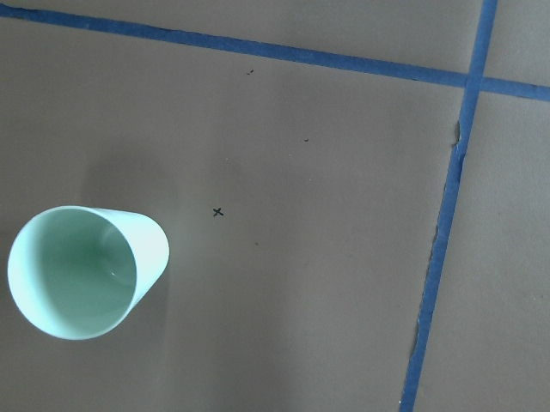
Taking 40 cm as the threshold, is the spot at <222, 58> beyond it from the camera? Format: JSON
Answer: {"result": false}
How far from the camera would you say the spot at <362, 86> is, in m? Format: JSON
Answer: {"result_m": 0.286}
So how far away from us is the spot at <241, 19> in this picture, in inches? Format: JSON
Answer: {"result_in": 11.4}
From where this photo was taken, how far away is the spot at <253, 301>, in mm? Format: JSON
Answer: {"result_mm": 301}
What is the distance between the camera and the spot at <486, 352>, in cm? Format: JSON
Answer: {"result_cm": 29.1}
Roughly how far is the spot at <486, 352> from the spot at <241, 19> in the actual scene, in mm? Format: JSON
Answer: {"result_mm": 303}
